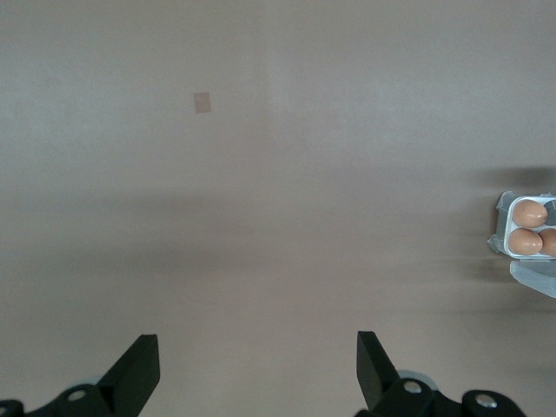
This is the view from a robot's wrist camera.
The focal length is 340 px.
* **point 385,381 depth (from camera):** 0.113 metres
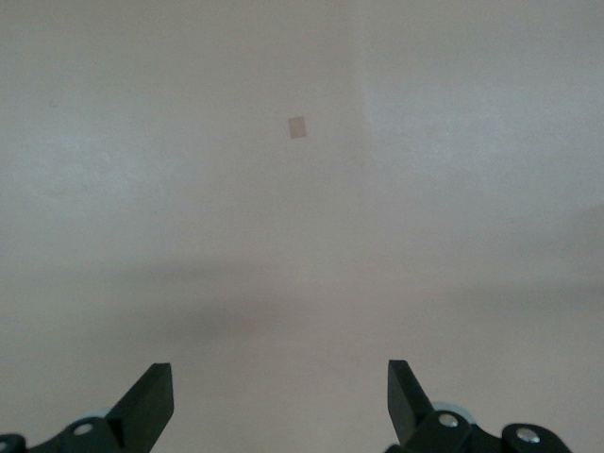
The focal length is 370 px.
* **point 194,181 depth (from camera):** 0.549 metres
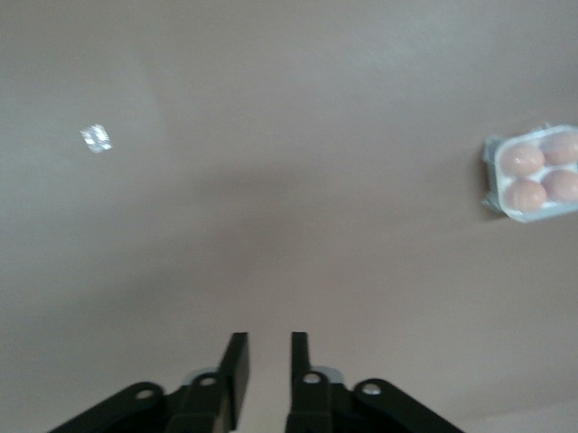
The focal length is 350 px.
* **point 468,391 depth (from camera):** 0.554 metres
